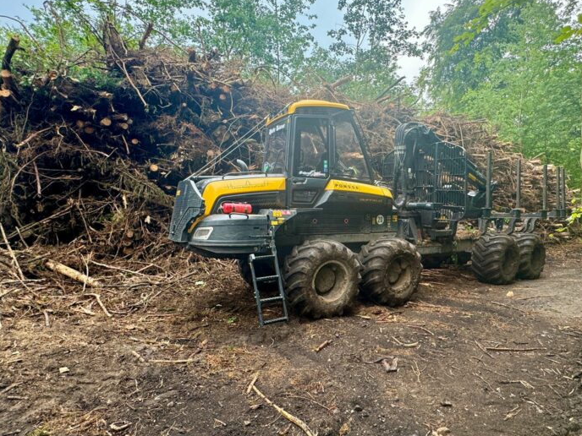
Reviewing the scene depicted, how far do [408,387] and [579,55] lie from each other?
1386 centimetres

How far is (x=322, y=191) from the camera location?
4608 millimetres

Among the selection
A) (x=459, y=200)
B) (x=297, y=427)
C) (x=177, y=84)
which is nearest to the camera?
(x=297, y=427)

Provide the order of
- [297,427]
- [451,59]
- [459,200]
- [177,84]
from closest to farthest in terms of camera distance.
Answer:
[297,427], [459,200], [177,84], [451,59]

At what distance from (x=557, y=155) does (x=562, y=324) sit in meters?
11.4

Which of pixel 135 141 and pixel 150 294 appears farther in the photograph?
pixel 135 141

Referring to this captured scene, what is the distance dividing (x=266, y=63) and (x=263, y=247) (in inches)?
651

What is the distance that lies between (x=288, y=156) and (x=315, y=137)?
47 centimetres

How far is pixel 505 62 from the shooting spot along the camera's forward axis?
1380cm

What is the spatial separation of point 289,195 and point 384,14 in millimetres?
18859

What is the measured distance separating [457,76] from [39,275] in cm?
2275

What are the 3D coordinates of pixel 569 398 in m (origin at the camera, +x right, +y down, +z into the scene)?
(2.05, 1.32, 2.31)

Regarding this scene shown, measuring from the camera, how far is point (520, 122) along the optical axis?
41.0 feet

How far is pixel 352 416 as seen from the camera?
2.31 meters

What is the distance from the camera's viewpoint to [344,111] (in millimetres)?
4720

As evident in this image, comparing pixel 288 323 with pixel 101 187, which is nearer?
pixel 288 323

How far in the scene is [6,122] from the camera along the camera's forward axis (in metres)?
6.90

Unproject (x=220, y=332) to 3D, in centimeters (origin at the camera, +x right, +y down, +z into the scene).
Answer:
(-72, 123, 392)

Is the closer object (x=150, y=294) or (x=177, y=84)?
(x=150, y=294)

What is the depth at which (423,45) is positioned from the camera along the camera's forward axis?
19.5m

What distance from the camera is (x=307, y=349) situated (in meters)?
3.37

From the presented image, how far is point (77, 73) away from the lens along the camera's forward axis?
716 centimetres

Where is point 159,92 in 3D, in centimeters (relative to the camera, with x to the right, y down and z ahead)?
(-257, -254, 754)
